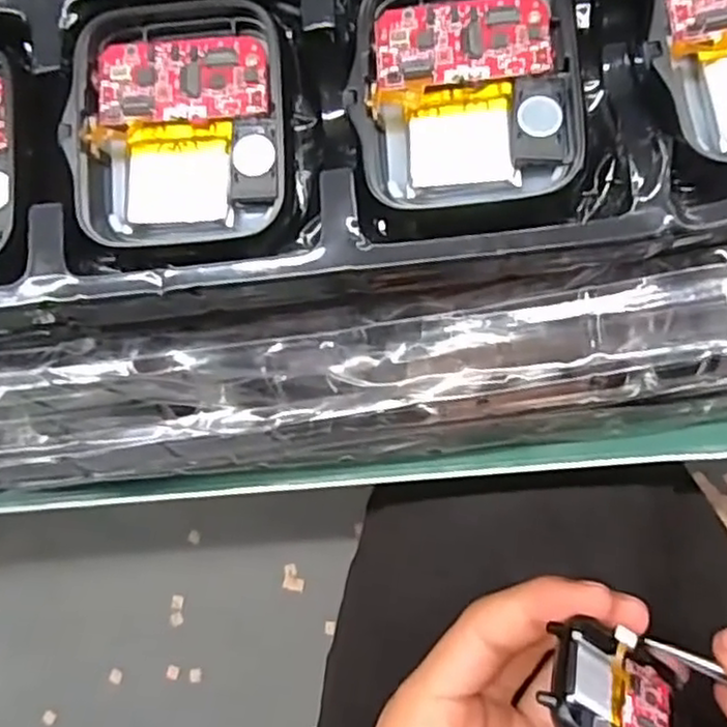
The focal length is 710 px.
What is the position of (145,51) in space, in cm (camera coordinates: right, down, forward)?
(-3.9, -5.6, 12.7)

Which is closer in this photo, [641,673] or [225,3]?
[225,3]

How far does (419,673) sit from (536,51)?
0.194 m

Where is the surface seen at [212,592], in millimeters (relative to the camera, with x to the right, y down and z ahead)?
(-191, 294, 972)

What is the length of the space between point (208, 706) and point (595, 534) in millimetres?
813

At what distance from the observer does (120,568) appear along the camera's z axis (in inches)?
39.08

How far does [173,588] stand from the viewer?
0.978m

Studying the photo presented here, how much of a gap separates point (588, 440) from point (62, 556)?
37.25 inches

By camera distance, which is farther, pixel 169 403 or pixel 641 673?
pixel 641 673

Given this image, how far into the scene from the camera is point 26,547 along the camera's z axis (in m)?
1.011

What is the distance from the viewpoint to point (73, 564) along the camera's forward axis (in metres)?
1.001

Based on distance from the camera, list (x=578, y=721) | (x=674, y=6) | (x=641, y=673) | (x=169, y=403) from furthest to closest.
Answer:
(x=641, y=673) > (x=578, y=721) > (x=169, y=403) > (x=674, y=6)

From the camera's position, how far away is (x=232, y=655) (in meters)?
0.959

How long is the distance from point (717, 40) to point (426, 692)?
0.659 ft

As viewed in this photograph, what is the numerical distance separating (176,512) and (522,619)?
0.816 metres

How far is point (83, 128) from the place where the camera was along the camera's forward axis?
126 mm

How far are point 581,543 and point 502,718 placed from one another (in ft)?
0.242

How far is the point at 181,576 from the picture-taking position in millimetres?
980

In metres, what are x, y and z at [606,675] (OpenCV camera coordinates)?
(0.071, 0.089, 0.208)

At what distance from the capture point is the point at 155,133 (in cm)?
12.6

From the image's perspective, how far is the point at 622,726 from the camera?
0.659 ft

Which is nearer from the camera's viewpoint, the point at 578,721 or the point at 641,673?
the point at 578,721

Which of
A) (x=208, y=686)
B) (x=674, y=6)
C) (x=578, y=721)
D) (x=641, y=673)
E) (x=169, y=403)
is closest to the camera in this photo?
(x=674, y=6)
